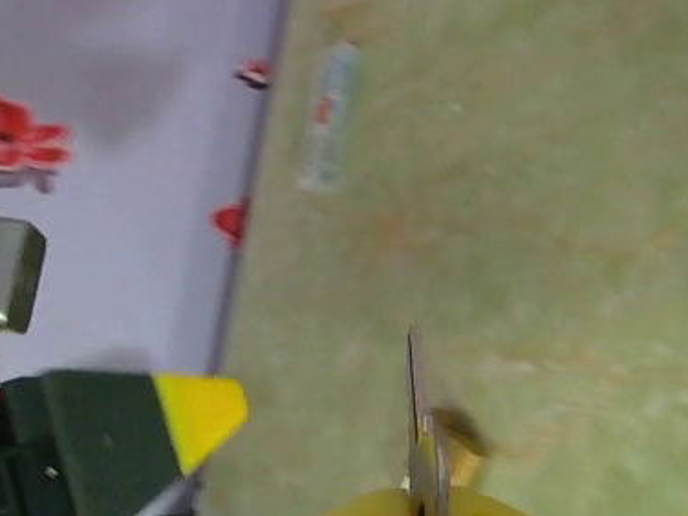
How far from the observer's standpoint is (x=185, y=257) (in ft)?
2.607

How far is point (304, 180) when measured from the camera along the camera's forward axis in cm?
60.7

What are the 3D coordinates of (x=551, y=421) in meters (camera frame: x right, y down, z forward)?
(0.103, 0.081, 0.347)

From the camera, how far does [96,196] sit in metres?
0.751

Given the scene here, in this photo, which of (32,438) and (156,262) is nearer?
(32,438)

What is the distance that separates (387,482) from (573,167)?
22.6 centimetres

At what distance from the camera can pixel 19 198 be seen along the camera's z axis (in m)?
0.715

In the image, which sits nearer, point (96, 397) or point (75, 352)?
point (96, 397)

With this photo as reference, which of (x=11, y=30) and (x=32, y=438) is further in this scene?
(x=11, y=30)

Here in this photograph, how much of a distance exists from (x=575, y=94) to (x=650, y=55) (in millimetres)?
48

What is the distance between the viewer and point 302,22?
72.3 centimetres

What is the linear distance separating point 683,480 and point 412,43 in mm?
369

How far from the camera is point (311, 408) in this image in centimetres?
54.6

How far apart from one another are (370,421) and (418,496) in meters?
0.401

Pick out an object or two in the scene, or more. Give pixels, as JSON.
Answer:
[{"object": "key", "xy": [416, 412]}]

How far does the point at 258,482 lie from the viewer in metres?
0.593

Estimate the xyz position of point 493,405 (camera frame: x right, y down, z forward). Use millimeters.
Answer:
(82, 80, 384)

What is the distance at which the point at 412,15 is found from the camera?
1.781ft
